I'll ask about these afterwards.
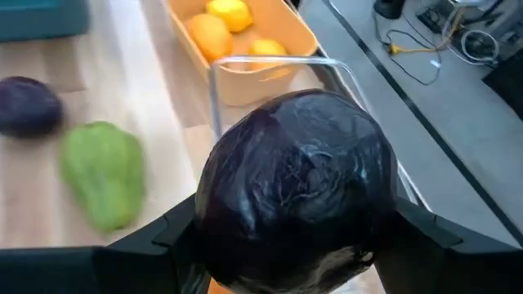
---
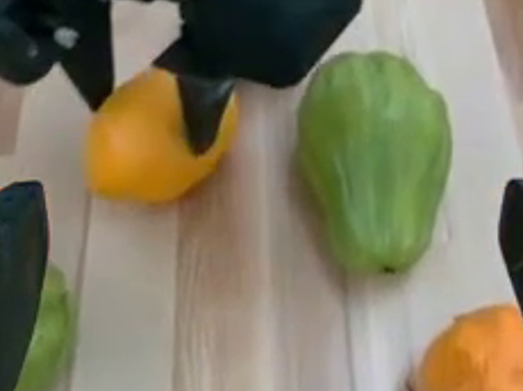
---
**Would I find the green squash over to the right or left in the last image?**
Right

